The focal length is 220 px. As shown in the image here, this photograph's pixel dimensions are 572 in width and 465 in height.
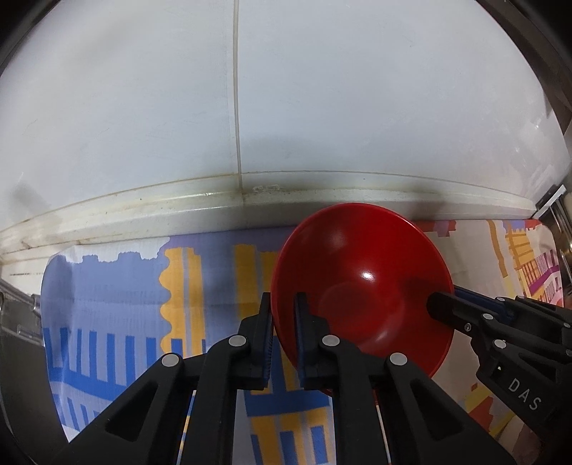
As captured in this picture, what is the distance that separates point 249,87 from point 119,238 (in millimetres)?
166

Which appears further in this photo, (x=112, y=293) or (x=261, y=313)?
(x=112, y=293)

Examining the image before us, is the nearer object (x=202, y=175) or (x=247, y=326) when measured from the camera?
(x=247, y=326)

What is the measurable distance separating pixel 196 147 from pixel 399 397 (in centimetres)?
16.2

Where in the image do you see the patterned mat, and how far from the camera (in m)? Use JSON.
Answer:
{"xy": [118, 308], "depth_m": 0.145}

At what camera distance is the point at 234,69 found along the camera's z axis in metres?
0.09

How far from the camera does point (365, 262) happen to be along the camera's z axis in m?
0.15

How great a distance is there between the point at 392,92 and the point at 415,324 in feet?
0.51

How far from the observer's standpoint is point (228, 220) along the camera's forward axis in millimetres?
174

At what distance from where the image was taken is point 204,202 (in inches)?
6.30

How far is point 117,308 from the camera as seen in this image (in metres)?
0.14

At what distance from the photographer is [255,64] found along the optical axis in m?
0.09

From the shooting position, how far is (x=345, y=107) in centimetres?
11.5

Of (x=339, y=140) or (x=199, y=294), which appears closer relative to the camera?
(x=339, y=140)

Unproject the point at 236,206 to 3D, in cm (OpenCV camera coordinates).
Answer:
(-3.6, -2.8, 16.4)

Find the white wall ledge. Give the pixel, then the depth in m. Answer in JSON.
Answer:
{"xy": [143, 211], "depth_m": 0.151}

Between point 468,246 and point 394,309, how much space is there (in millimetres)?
174

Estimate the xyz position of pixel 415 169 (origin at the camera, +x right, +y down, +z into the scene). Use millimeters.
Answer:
(123, -69, 169)

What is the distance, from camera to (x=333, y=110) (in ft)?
0.38
